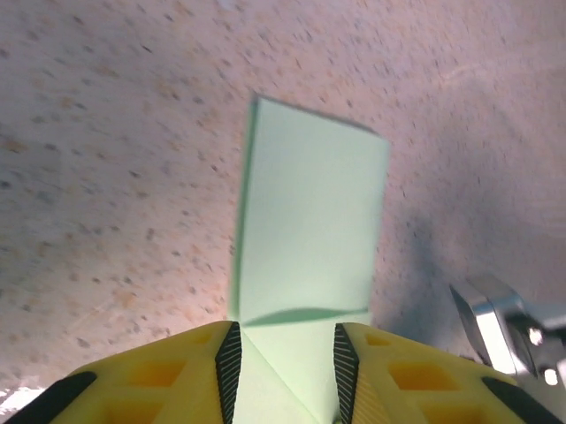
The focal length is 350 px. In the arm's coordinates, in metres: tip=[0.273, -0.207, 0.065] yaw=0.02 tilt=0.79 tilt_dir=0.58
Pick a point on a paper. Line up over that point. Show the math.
Paper: at (309, 230)
Where the gripper would land: (194, 287)
Error right in the picture ≈ 0.062 m
Error up in the picture ≈ 0.018 m
Picture right, in the arm's axes = (cos(yaw), sin(yaw)) = (cos(0.02), sin(0.02)) = (1.000, 0.020)
Picture up, in the arm's axes = (-sin(yaw), cos(yaw)) = (-0.020, 1.000)
Move = error right * picture right + error up * picture up = 0.062 * (1.000, 0.020) + 0.018 * (-0.020, 1.000) = (0.062, 0.019) m
Target = tip + move = (0.273, -0.207) + (0.062, 0.019) = (0.335, -0.188) m
Length of the move = sqrt(0.062^2 + 0.019^2) = 0.065 m
Lined up before moving (within 0.02 m)? 0.065 >= 0.02, so no
